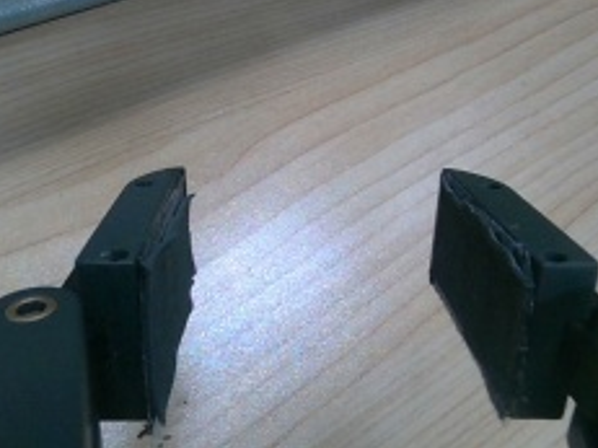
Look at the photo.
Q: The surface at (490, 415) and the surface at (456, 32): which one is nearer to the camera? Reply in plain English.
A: I'd say the surface at (490, 415).
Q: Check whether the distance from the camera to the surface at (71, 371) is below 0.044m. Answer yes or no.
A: no
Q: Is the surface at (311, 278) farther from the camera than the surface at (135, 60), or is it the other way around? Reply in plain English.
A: The surface at (135, 60) is the farther one.
